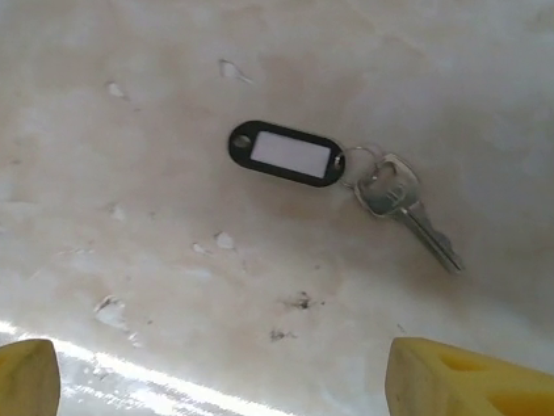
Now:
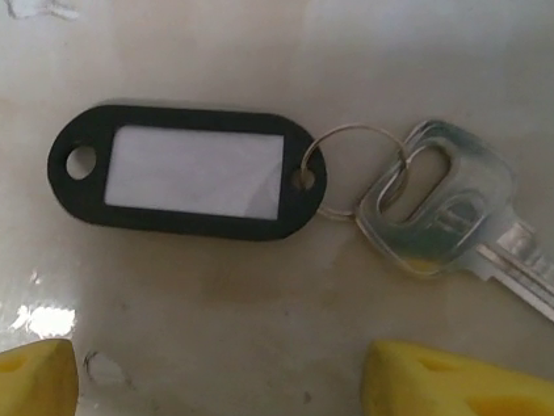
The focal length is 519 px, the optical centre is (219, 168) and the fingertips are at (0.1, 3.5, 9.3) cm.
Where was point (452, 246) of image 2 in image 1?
[390, 206]
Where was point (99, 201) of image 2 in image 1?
[248, 157]
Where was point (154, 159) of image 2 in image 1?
[274, 145]
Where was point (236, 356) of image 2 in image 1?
[289, 242]
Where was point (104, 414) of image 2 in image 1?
[218, 261]
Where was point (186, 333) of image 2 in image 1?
[268, 228]
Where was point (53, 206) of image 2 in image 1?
[222, 158]
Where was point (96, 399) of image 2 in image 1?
[215, 254]
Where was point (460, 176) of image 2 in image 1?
[398, 177]
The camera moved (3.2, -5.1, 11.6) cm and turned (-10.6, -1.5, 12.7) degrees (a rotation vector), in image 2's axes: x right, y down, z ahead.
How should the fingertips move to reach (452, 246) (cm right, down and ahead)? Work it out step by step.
Match in image 1: (390, 206)
Lens distortion: small
Corrected for the turn = (390, 206) rotated by (10.6, 1.5, -12.7) degrees = (401, 69)
Shift in y = 69 − 246 = -177 px
Pixels from centre = 69 − 168 = -99 px
Depth = (focal length × move down − pixels from centre × move ahead) / shift = (519 × (-5.1) − (-99) × 11.6) / (-177) = (-2646.9 − (-1148.4)) / (-177) = -1498.5 / (-177) = 8.5 cm
Right of the camera = (x − centre x) × depth / focal length = (452 − 219) × 8.5 / 519 = 3.8 cm
Down from the camera = (y − centre y) × depth / focal length = (246 − 168) × 8.5 / 519 = 1.3 cm
From the fingertips = (right, down, depth) − fingertips = (3.8, 1.3, 8.5) − (0.1, 3.5, 9.3) = (3.7, -2.2, -0.8) cm
Would the fingertips close on that exact spot? no
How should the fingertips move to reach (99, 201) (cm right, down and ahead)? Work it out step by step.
Match in image 1: (248, 157)
Lens distortion: small
Corrected for the turn = (248, 157) rotated by (10.6, 1.5, -12.7) degrees = (248, 52)
Shift in x = 248 − 99 = 149 px
Pixels from centre = 248 − 219 = 29 px
Depth = (focal length × move right − pixels from centre × move ahead) / shift = (519 × 3.2 − 29 × 11.6) / 149 = (1660.8 − 336.4) / 149 = 1324.4 / 149 = 8.9 cm
Right of the camera = (x − centre x) × depth / focal length = (99 − 219) × 8.9 / 519 = -2.1 cm
Down from the camera = (y − centre y) × depth / focal length = (201 − 168) × 8.9 / 519 = 0.6 cm
From the fingertips = (right, down, depth) − fingertips = (-2.1, 0.6, 8.9) − (0.1, 3.5, 9.3) = (-2.2, -2.9, -0.4) cm
Would the fingertips close on that exact spot? no
